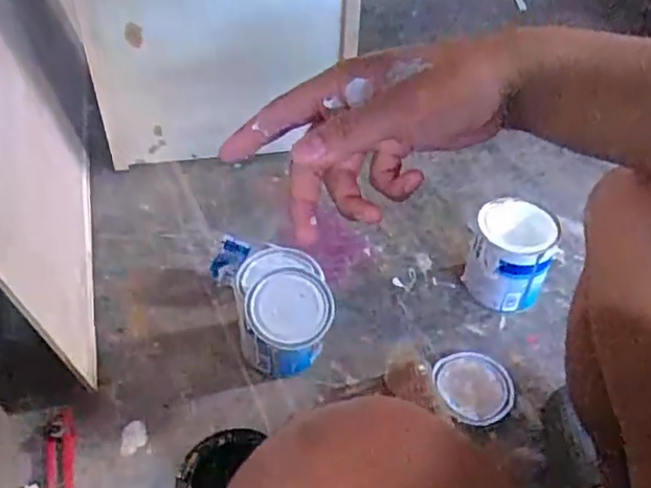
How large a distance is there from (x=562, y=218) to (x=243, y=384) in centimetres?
60.7

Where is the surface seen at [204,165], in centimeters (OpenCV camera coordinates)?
(-20.6, -13.3, 113.1)

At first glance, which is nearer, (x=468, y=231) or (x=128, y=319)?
(x=128, y=319)

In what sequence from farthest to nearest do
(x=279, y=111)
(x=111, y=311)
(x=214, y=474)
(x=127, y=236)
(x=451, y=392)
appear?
(x=127, y=236)
(x=111, y=311)
(x=451, y=392)
(x=214, y=474)
(x=279, y=111)

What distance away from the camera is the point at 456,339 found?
902 mm

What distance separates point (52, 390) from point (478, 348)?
1.777 feet

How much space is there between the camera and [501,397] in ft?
2.752

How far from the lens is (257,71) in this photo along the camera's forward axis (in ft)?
3.591

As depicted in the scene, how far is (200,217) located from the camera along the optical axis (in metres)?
1.060

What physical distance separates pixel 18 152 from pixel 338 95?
658 millimetres

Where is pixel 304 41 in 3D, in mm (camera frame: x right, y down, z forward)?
(-33, -312, 1021)

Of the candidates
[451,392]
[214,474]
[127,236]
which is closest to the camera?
[214,474]

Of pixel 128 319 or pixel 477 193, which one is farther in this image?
pixel 477 193

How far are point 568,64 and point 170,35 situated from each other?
2.306 feet

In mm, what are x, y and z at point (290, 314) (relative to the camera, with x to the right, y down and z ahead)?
(-40, 81, 758)

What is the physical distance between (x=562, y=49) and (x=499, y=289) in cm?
58.0

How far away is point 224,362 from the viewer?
0.885 m

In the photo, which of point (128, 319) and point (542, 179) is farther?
point (542, 179)

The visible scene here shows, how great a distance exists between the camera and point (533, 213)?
36.22 inches

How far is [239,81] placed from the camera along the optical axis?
3.656 ft

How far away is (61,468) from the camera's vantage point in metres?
0.771

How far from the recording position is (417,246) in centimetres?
100.5

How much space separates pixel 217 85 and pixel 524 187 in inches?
21.16
